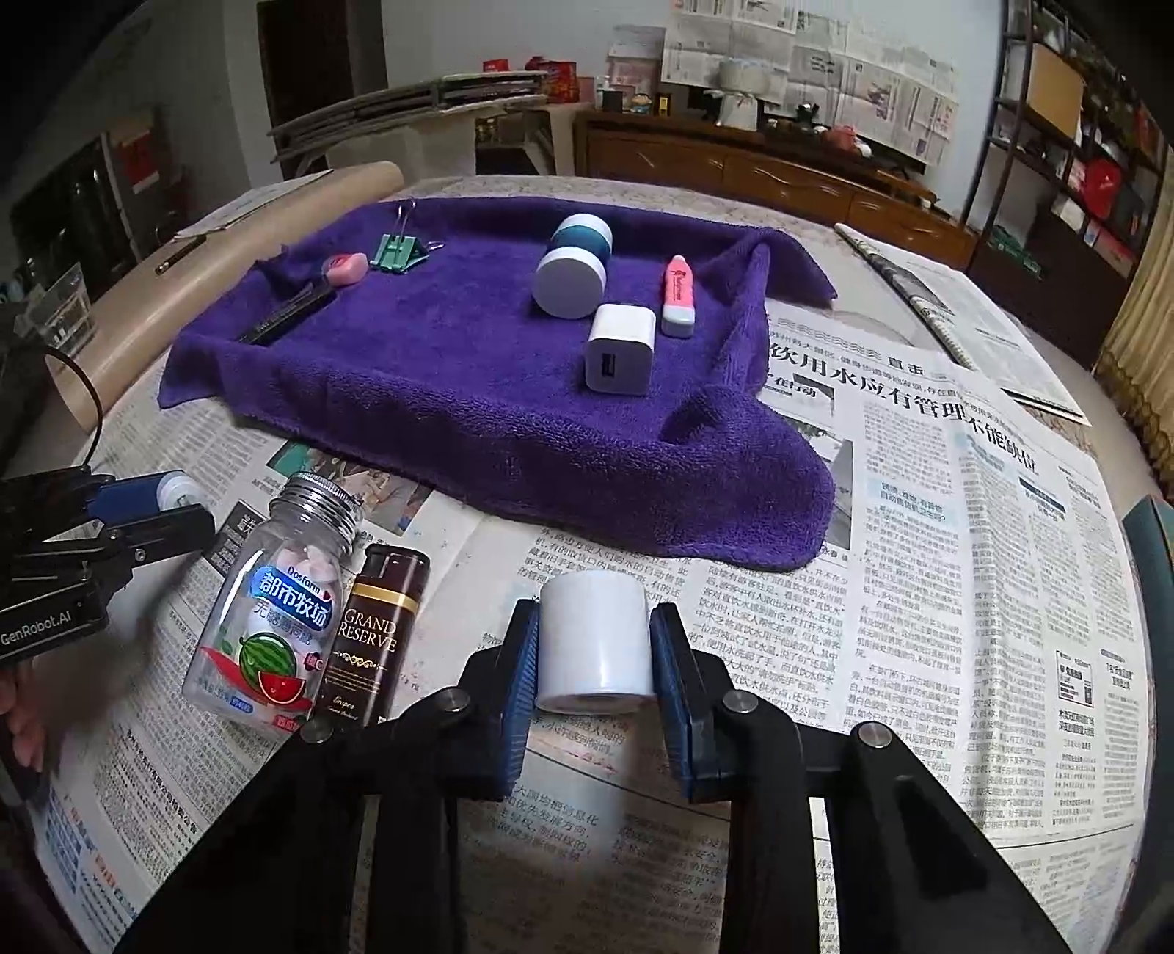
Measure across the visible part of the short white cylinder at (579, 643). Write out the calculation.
True size ≈ 2.6 cm
Endpoints: (538, 643), (650, 643)
Size in the image = 650 - 538 = 112 px
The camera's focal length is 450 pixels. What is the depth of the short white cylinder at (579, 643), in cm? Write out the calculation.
Depth = focal length · true size / size in the image = 450 · 2.6 / 112 = 10.4 cm
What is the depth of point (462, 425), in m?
0.132
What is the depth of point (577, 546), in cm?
14.5
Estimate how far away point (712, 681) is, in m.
0.086
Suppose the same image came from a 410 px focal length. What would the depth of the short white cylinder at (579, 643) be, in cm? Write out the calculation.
Depth = focal length · true size / size in the image = 410 · 2.6 / 112 = 9.5 cm
